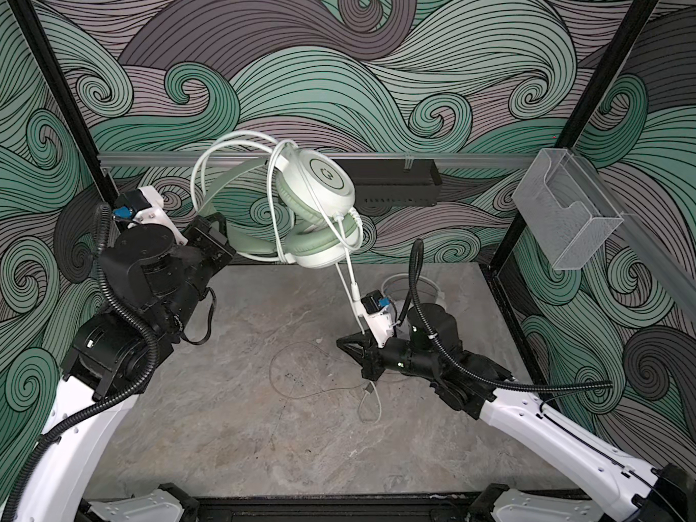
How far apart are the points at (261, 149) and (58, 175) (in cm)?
67.5
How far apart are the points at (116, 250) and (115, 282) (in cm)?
3.2
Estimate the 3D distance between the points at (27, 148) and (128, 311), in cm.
63.6
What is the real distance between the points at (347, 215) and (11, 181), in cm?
68.7
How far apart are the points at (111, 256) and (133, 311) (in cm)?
6.0
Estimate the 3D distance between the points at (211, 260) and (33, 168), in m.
0.588
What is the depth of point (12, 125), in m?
0.725
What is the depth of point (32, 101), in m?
0.779
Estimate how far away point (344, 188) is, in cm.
46.0
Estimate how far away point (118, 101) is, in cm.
88.5
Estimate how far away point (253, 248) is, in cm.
52.8
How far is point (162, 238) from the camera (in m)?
0.369
